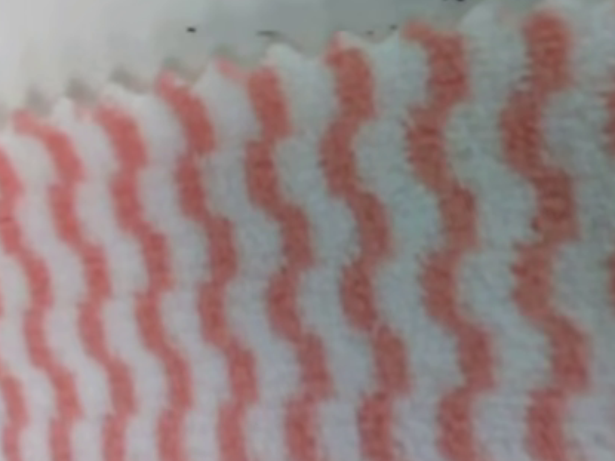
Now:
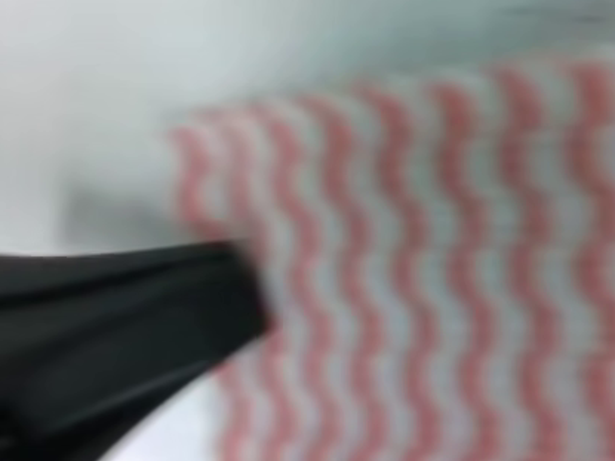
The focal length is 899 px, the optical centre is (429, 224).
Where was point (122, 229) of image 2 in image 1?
out of view
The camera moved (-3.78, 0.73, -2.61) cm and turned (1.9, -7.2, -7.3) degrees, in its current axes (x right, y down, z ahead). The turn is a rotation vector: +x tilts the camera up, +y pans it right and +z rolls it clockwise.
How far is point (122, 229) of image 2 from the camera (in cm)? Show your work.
In image 1: out of view, so can't triangulate
Estimated depth ≈ 25.3 cm
